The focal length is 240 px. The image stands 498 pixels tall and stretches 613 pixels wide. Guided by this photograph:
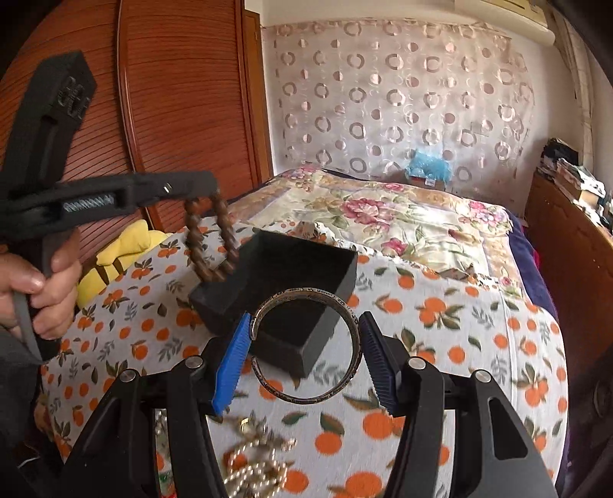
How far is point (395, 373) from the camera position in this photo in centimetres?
7.1

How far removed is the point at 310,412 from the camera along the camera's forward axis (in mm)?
165

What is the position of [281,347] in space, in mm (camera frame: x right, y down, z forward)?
(-17, 65, 164)

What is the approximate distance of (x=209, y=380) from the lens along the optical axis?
69 millimetres

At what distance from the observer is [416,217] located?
0.983 metres

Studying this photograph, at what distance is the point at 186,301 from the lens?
27.7 centimetres

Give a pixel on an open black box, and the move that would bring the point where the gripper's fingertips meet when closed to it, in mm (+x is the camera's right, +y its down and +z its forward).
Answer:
[276,284], offset (-37, -5, 160)

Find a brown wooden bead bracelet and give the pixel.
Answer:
(209, 239)

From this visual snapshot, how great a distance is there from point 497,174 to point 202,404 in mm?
2137

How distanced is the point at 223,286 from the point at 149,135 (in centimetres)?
83.8

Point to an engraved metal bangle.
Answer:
[354, 337]

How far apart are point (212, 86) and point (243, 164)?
1.614ft

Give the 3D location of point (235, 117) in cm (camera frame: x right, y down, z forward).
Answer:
(-37.1, -74.6, 104.9)

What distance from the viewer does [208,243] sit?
0.382 m

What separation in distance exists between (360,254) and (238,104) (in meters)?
1.170

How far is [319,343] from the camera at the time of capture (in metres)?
0.192

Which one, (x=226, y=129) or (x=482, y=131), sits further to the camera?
(x=482, y=131)

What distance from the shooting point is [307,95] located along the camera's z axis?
1720mm

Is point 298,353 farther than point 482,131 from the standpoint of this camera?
No

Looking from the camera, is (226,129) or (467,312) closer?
(467,312)

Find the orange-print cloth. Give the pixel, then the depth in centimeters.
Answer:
(460, 326), 21.2 centimeters
